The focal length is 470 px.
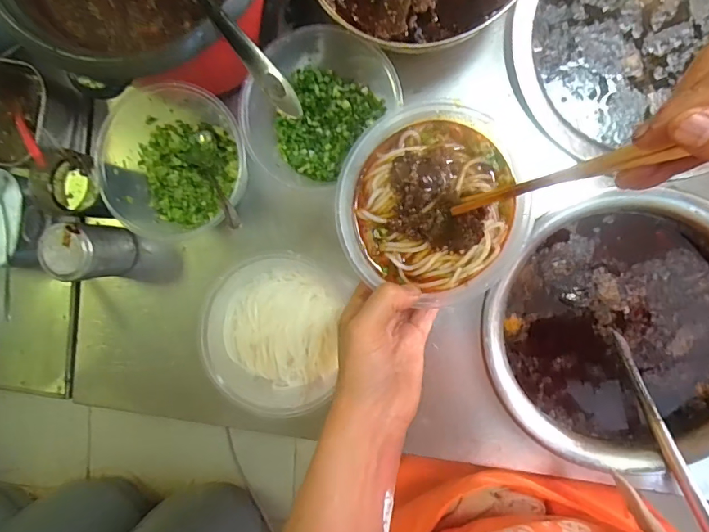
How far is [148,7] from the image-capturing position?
0.38 m

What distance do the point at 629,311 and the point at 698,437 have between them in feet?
0.44

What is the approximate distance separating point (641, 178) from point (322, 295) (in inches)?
10.73

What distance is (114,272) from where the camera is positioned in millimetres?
475

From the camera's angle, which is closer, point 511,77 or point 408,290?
point 408,290

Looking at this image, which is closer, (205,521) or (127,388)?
(127,388)

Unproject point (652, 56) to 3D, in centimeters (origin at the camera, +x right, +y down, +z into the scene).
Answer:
(27.9, -19.7, 43.7)

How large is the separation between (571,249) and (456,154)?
0.681 feet

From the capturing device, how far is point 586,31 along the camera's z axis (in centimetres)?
44.9

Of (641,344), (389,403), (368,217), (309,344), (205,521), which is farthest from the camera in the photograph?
(205,521)

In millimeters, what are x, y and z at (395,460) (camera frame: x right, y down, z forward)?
(27, 132, 316)

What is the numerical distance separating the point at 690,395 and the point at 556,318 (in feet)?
0.48

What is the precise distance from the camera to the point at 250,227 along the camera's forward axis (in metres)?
0.49

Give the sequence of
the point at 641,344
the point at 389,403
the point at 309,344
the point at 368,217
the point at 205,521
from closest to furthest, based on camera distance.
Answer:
the point at 389,403 → the point at 368,217 → the point at 309,344 → the point at 641,344 → the point at 205,521

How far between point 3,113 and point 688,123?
2.013 ft

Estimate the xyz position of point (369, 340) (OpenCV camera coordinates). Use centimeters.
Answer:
(1.0, 5.0, 31.4)

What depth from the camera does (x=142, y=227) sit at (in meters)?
0.43

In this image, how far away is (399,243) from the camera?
353 mm

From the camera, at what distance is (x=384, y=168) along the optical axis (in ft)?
1.14

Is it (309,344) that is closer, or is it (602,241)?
(309,344)

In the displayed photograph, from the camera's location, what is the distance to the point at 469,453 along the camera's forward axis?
1.539 ft

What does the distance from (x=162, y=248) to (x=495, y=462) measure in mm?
407

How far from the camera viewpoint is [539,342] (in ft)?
1.60
